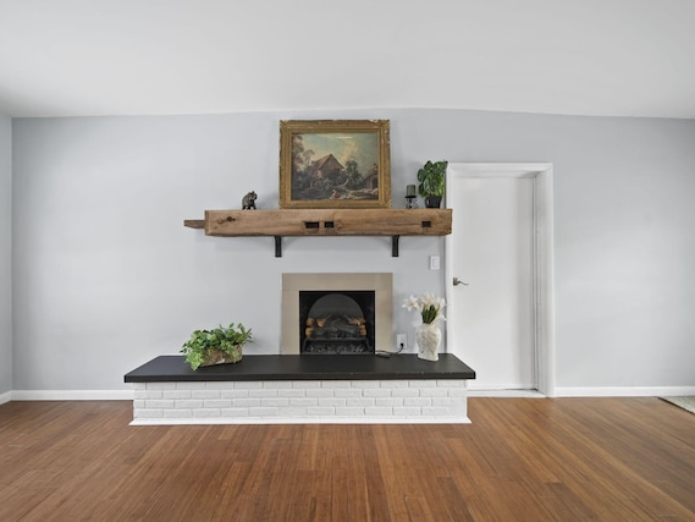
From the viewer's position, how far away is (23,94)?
295 cm

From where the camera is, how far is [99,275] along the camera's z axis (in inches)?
132

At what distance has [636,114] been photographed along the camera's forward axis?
11.3ft

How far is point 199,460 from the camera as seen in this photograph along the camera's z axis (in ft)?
7.63

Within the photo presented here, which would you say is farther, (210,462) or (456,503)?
(210,462)

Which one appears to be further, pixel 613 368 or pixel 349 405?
pixel 613 368

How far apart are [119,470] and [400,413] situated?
1.75m

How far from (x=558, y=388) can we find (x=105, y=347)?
3.79 metres

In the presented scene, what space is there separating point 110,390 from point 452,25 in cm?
362

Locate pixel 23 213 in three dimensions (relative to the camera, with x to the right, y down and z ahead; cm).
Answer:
(-270, -40, 334)

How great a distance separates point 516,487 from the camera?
2.07 m

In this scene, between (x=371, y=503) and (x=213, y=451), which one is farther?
(x=213, y=451)

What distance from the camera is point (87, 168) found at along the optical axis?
3.36 metres

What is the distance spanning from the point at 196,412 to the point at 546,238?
3055 millimetres

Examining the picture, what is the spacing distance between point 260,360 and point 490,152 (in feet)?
8.33

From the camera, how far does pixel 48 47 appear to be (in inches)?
92.1

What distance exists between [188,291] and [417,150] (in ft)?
7.34

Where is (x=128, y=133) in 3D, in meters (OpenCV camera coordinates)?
(-1.83, -1.06, 3.37)

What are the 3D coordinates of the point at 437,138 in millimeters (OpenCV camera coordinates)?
(751, -1019, 3431)

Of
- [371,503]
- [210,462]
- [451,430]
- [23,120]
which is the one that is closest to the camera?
[371,503]

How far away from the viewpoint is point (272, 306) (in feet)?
11.1

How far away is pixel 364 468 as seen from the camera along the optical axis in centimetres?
223

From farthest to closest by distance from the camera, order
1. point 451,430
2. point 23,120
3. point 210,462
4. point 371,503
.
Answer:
point 23,120, point 451,430, point 210,462, point 371,503
